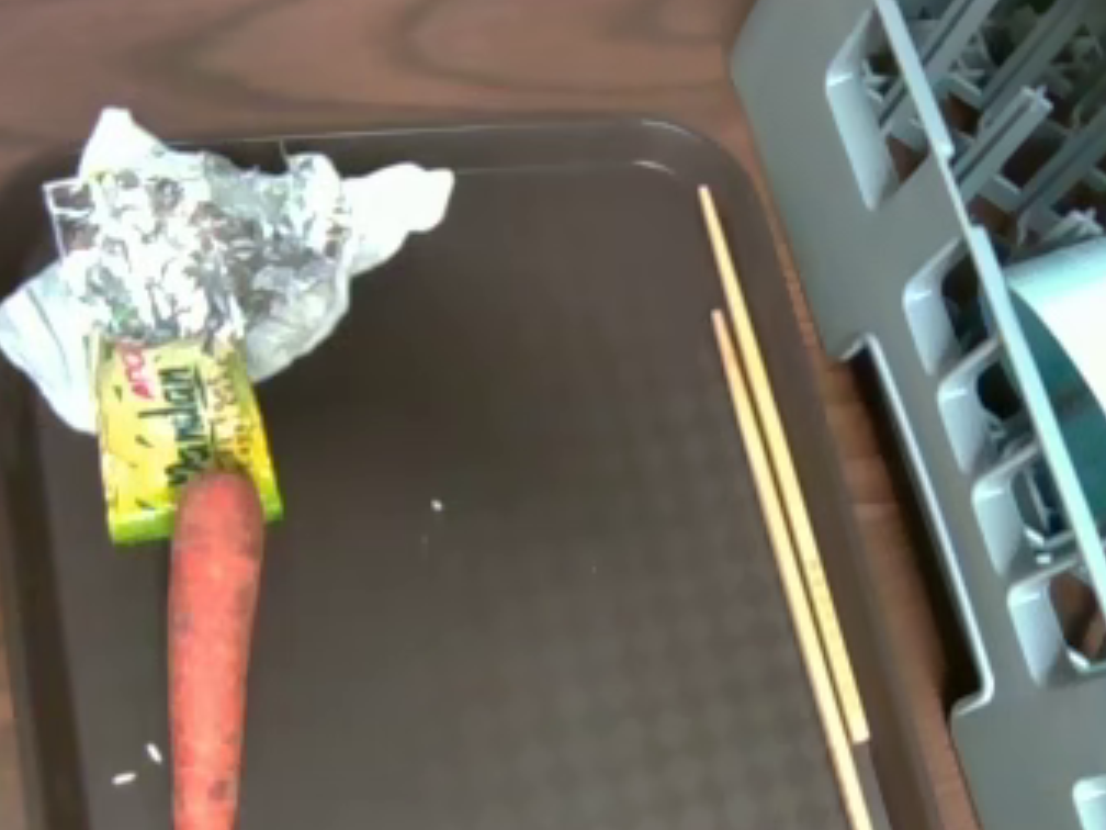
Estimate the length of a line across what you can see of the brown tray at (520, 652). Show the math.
Physical span ~ 30.4 cm
Endpoints: (25, 714), (874, 608)
Span in the image = sqrt((874 - 25)**2 + (714 - 608)**2) = 856 px
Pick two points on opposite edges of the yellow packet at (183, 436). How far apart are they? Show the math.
Physical span ~ 5.3 cm
Endpoints: (99, 445), (263, 429)
Span in the image = sqrt((263 - 99)**2 + (445 - 429)**2) = 165 px
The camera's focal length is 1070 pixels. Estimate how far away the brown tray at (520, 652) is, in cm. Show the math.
Depth = focal length * physical span / span in the image = 1070 * 30.4 / 856 = 38.0 cm
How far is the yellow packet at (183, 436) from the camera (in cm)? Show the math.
Depth = focal length * physical span / span in the image = 1070 * 5.3 / 165 = 34.4 cm
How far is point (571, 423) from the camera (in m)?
0.41
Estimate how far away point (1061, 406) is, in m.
0.35
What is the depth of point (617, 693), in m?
0.39
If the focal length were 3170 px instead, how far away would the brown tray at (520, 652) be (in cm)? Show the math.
Depth = focal length * physical span / span in the image = 3170 * 30.4 / 856 = 112.6 cm
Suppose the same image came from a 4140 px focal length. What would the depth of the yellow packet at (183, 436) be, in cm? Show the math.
Depth = focal length * physical span / span in the image = 4140 * 5.3 / 165 = 133.0 cm
